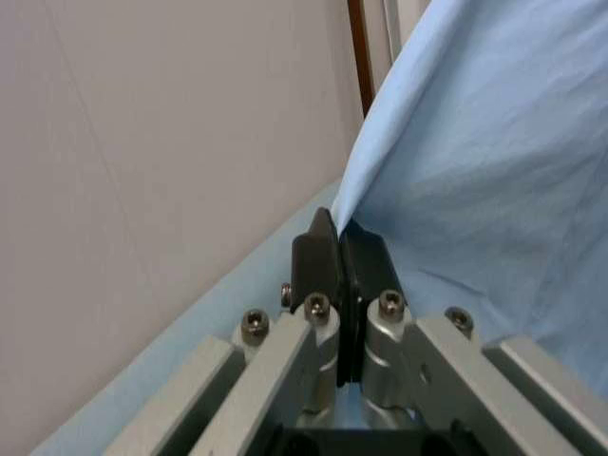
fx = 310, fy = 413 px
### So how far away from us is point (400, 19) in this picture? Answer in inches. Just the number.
46.5

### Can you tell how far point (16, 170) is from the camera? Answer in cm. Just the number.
40.9

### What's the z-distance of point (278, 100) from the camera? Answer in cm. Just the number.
79.4

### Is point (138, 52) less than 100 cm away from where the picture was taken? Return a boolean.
true

